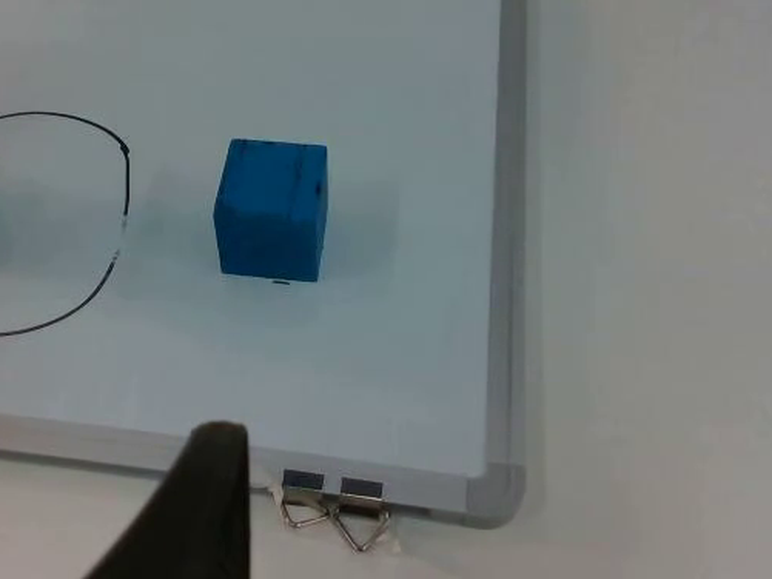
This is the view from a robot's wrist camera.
If the whiteboard at (194, 51) were dragged vertically to the bottom of the photo, would the bottom-right quarter contain it? Answer in JSON.
Answer:
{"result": "no"}
Would lifting the blue cube at (270, 205) straight up in the picture leave it on the right side of the image? Answer in JSON.
Answer:
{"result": "no"}
